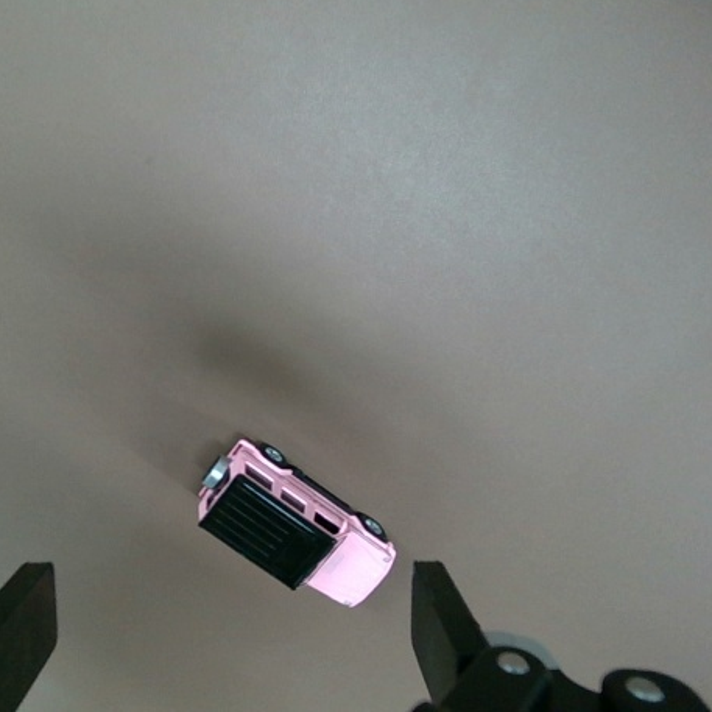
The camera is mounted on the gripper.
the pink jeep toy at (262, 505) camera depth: 34 cm
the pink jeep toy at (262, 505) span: 13 cm
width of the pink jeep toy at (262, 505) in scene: 6 cm
